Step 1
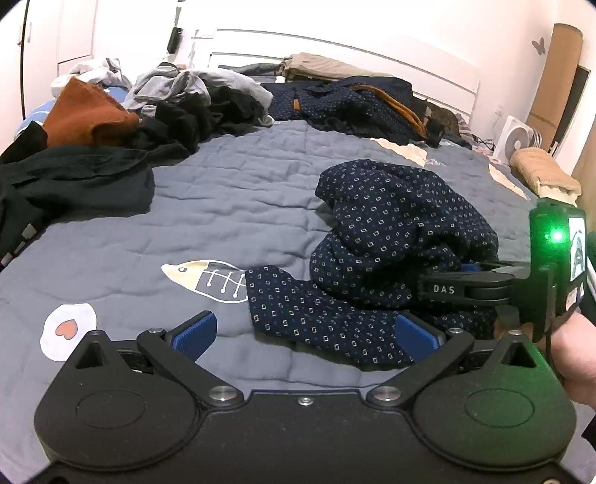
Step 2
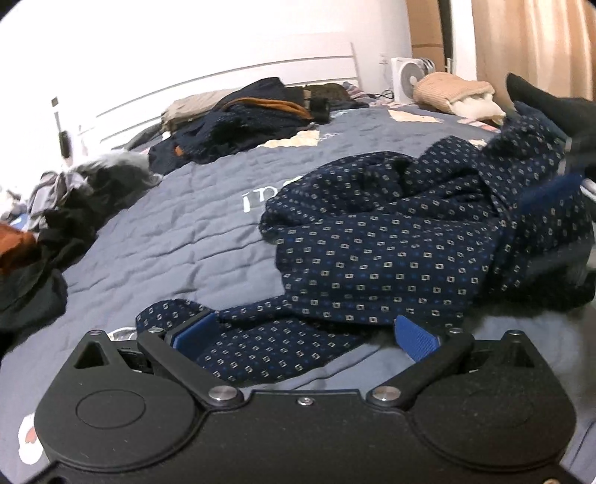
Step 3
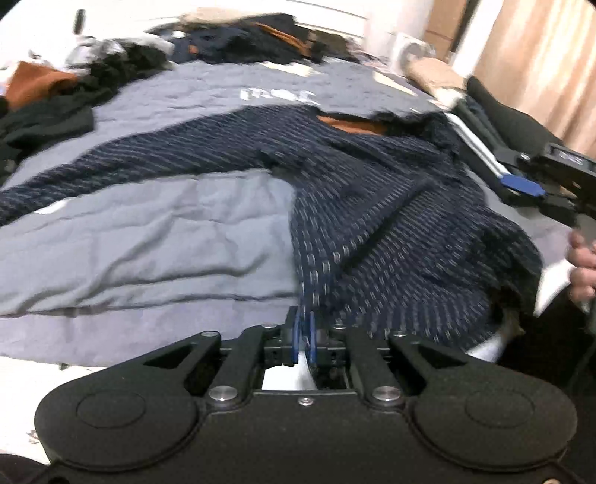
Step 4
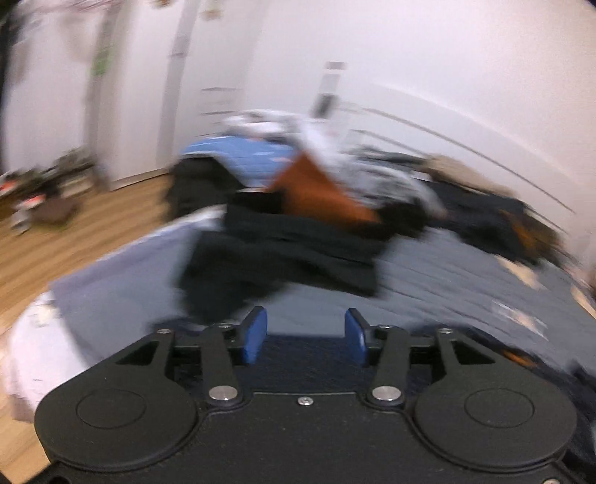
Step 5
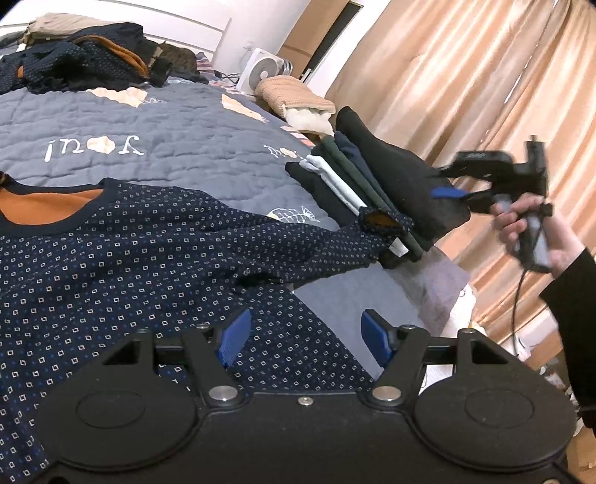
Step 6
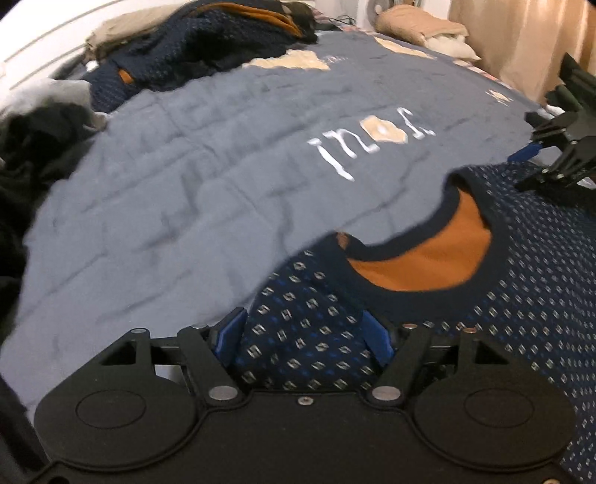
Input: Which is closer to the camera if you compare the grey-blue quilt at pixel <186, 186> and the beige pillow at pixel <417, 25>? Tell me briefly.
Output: The grey-blue quilt, it seems.
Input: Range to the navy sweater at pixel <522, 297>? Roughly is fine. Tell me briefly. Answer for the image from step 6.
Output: Approximately 157 mm.
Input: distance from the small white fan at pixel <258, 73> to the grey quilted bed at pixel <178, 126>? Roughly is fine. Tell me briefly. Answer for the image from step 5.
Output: I get 1323 mm.
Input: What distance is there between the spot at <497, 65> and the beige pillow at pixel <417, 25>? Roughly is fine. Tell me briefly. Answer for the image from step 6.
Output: It comes to 504 mm.
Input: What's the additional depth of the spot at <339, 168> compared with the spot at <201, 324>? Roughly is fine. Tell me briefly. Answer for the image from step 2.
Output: I'd say 173 mm.
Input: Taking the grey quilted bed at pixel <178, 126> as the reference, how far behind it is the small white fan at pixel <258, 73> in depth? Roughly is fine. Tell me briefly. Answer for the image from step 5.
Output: Looks like 1004 mm.
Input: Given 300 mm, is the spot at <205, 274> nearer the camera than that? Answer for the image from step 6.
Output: yes
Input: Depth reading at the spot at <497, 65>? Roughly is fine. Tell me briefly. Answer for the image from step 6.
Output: About 1020 mm from the camera.
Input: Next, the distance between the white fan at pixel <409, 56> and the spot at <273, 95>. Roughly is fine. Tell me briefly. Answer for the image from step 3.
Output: Roughly 1606 mm in a straight line.
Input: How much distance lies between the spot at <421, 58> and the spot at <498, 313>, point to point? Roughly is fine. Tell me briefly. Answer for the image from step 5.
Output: Looks like 1568 mm.
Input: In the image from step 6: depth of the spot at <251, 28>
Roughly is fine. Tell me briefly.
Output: Roughly 493 mm.
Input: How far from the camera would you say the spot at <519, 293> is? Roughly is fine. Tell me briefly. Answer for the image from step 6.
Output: 159 mm from the camera.
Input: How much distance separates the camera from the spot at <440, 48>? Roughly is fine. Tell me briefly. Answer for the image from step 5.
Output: Its depth is about 1143 mm.
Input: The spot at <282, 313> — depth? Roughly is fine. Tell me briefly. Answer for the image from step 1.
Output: Its depth is about 232 mm.
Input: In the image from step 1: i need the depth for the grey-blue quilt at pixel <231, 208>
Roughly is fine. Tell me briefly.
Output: Looks like 369 mm.
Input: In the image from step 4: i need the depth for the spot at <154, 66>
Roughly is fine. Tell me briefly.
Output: Depth: 1233 mm.
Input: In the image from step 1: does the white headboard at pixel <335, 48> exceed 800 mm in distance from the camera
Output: yes
